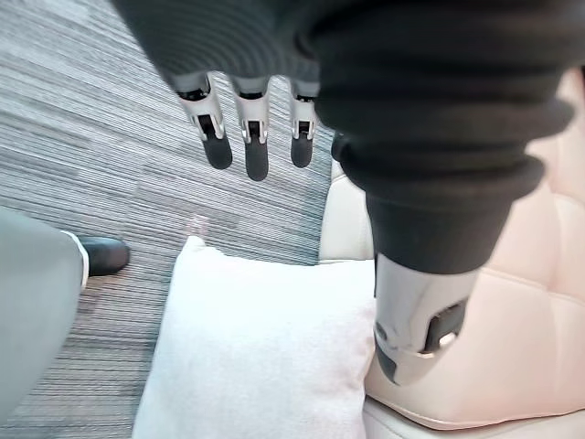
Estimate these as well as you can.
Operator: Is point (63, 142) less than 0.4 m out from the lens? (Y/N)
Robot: N
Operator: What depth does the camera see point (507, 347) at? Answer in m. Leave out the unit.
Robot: 0.358
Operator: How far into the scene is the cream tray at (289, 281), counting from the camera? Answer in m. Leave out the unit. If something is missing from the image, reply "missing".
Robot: missing
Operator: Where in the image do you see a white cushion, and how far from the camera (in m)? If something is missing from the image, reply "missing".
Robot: (266, 352), 0.353 m
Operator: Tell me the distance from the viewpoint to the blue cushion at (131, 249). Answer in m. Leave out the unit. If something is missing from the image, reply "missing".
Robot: missing
